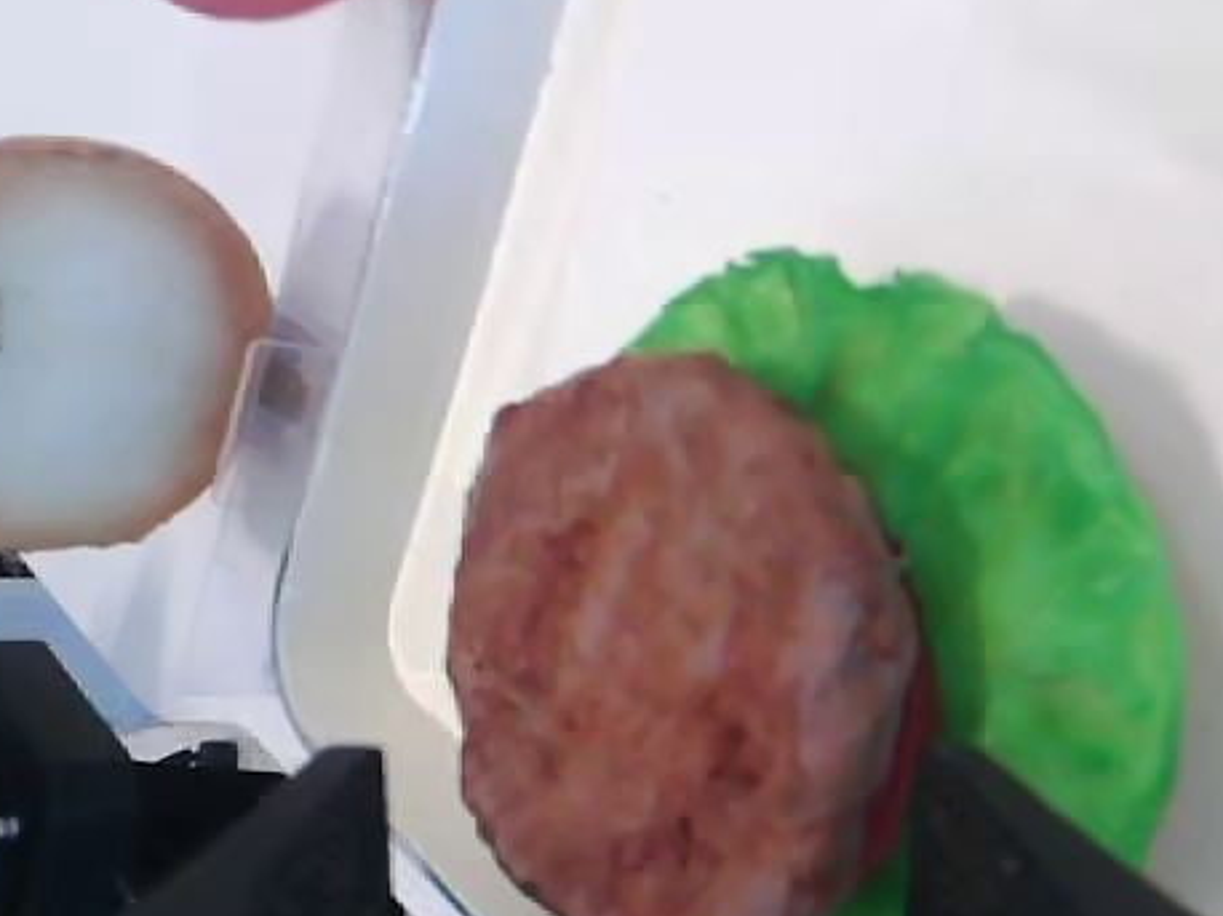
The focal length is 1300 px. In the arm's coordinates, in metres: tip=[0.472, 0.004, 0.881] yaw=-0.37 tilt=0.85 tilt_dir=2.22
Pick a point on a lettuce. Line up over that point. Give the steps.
Lettuce: at (1045, 554)
Where the gripper would land: (1084, 750)
Gap right in the picture ≈ 0.006 m (measured parallel to the ground, though from here the point appears left of the landing spot)
Gap up in the picture ≈ 0.028 m
Picture right, in the arm's axes = (cos(yaw), sin(yaw)) = (cos(-0.37), sin(-0.37)) = (0.932, -0.362)
Picture up, in the arm's axes = (-sin(yaw), cos(yaw)) = (0.362, 0.932)
Move = gap right × picture right + gap up × picture up = 0.006 × (0.932, -0.362) + 0.028 × (0.362, 0.932) = (0.016, 0.024) m
Target = tip + move = (0.472, 0.004) + (0.016, 0.024) = (0.488, 0.028) m
Distance to move = √(0.016² + 0.024²) = 0.029 m
Lined up before moving (within 0.02 m)? 0.029 ≥ 0.02, so no
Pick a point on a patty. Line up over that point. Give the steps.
Patty: at (684, 658)
Where the gripper would land: (1084, 750)
Gap right in the picture ≈ -0.037 m
Gap up in the picture ≈ 0.013 m
Picture right, in the arm's axes = (cos(yaw), sin(yaw)) = (cos(-0.37), sin(-0.37)) = (0.932, -0.362)
Picture up, in the arm's axes = (-sin(yaw), cos(yaw)) = (0.362, 0.932)
Move = gap right × picture right + gap up × picture up = -0.037 × (0.932, -0.362) + 0.013 × (0.362, 0.932) = (-0.030, 0.026) m
Target = tip + move = (0.472, 0.004) + (-0.030, 0.026) = (0.442, 0.030) m
Distance to move = √((-0.030)² + 0.026²) = 0.040 m
Lined up before moving (within 0.02 m)? 0.040 ≥ 0.02, so no
